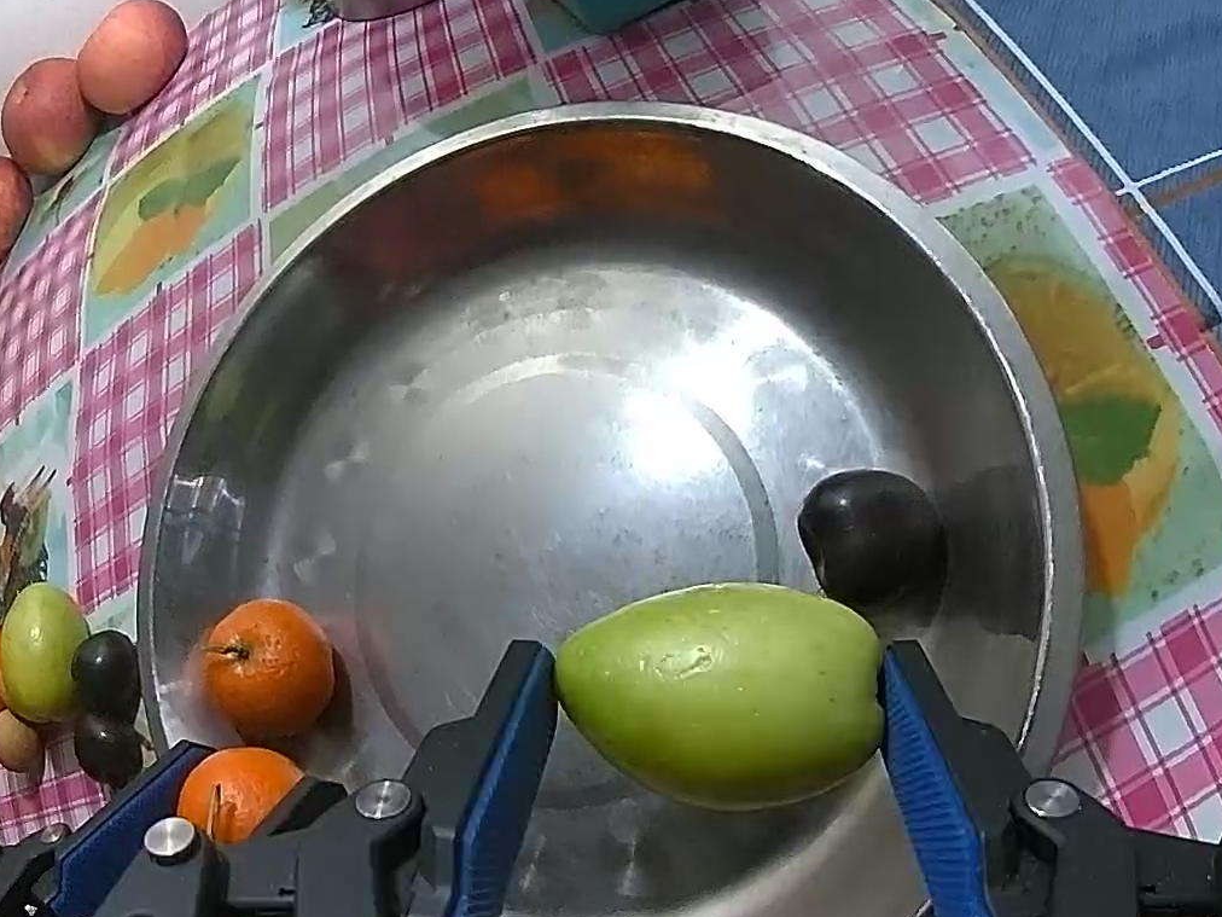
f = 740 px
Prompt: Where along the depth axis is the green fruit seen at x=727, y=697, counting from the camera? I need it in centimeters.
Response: 10.3

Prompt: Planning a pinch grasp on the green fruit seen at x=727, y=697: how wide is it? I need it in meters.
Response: 0.049

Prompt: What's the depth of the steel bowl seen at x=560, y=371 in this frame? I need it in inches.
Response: 7.6

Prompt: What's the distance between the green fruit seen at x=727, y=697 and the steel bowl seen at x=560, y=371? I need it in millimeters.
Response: 114

